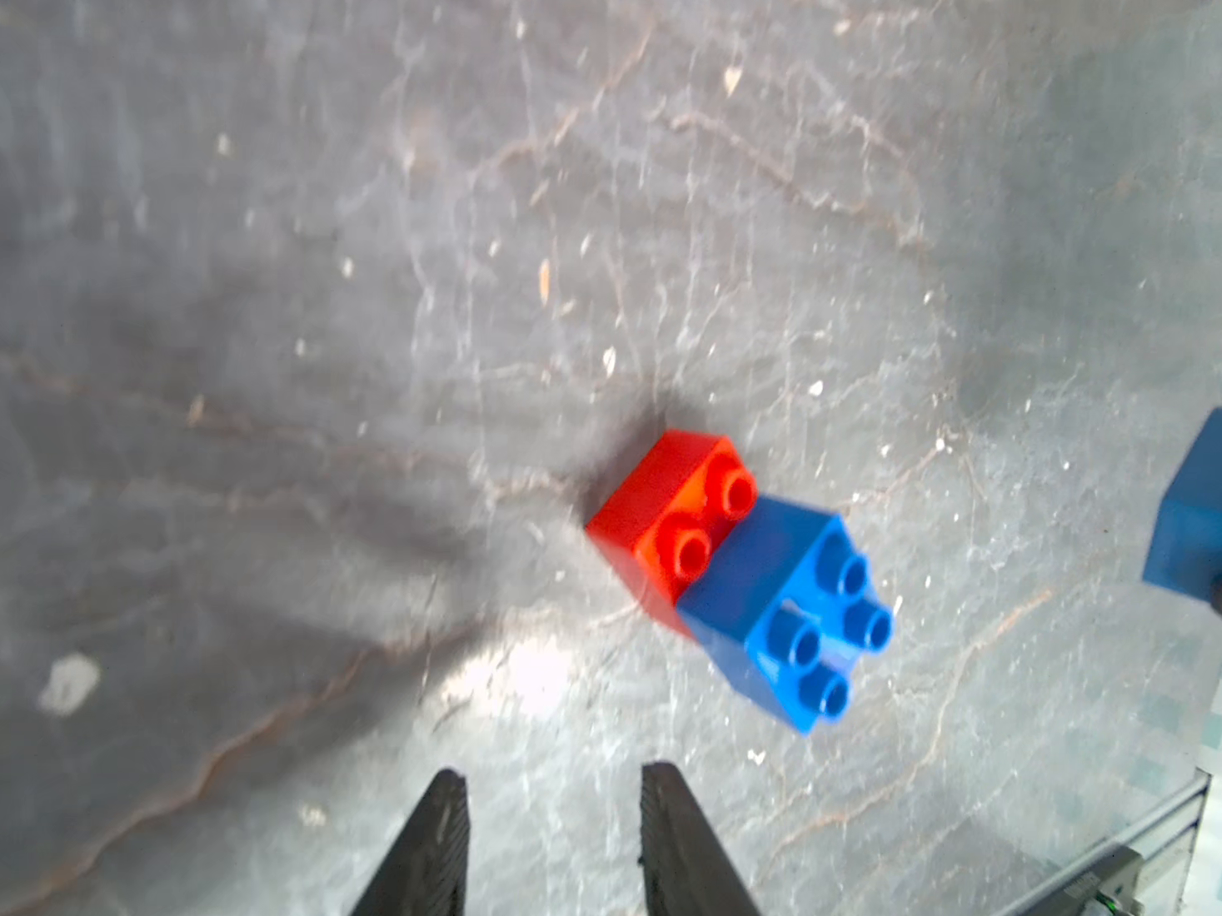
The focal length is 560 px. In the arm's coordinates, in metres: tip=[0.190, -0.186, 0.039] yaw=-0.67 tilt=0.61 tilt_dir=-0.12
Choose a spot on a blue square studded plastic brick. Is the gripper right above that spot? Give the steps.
Blue square studded plastic brick: at (775, 605)
Going straight down, the gripper lands at: (482, 717)
Error right in the picture ≈ 0.044 m
Error up in the picture ≈ 0.027 m
Picture right, in the arm's axes = (cos(yaw), sin(yaw)) = (cos(-0.67), sin(-0.67)) = (0.784, -0.621)
Picture up, in the arm's axes = (-sin(yaw), cos(yaw)) = (0.621, 0.784)
Move = error right × picture right + error up × picture up = 0.044 × (0.784, -0.621) + 0.027 × (0.621, 0.784) = (0.051, -0.006) m
New position = tip + move = (0.190, -0.186) + (0.051, -0.006) = (0.241, -0.192) m
Length of the move = √(0.051² + (-0.006)²) = 0.051 m
Lined up (within 0.02 m)? 0.051 ≥ 0.02, so no
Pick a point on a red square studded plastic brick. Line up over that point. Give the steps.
Red square studded plastic brick: at (654, 510)
Going straight down, the gripper lands at: (482, 717)
Error right in the picture ≈ 0.032 m
Error up in the picture ≈ 0.042 m
Picture right, in the arm's axes = (cos(yaw), sin(yaw)) = (cos(-0.67), sin(-0.67)) = (0.784, -0.621)
Picture up, in the arm's axes = (-sin(yaw), cos(yaw)) = (0.621, 0.784)
Move = error right × picture right + error up × picture up = 0.032 × (0.784, -0.621) + 0.042 × (0.621, 0.784) = (0.051, 0.013) m
New position = tip + move = (0.190, -0.186) + (0.051, 0.013) = (0.241, -0.173) m
Length of the move = √(0.051² + 0.013²) = 0.053 m
Lined up already (within 0.02 m)? 0.053 ≥ 0.02, so no
